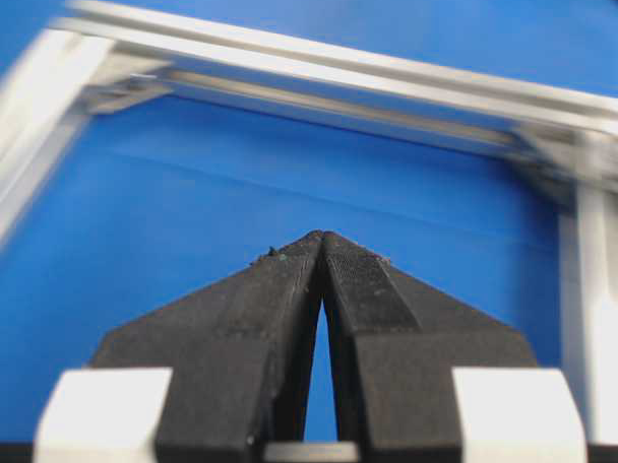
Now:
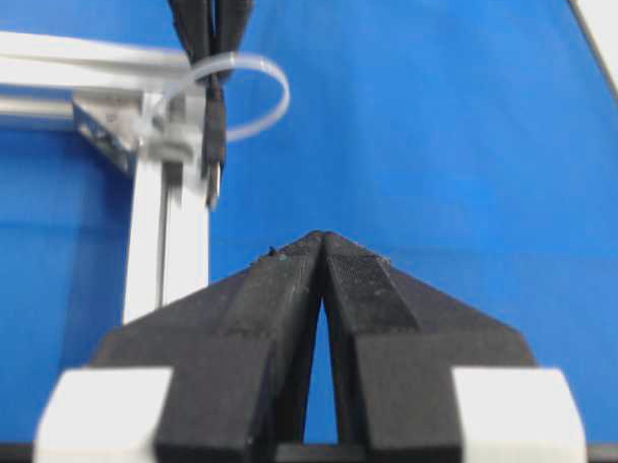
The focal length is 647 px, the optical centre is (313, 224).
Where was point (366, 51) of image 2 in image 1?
out of view
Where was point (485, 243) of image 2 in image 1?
out of view
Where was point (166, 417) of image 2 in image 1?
on the gripper
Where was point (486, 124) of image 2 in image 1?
out of view
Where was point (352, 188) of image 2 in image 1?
out of view
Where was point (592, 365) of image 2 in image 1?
out of view
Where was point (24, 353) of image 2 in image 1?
hidden
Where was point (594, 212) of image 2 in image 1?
out of view
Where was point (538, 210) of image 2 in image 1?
out of view
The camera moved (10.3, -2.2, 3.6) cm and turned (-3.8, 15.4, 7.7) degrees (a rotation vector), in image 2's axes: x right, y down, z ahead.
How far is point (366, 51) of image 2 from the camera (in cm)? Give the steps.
In image 1: out of view, so can't triangulate
Depth by eye ≈ 39.8 cm
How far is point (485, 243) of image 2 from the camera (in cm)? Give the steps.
In image 1: out of view, so can't triangulate
Depth by eye ≈ 32.1 cm
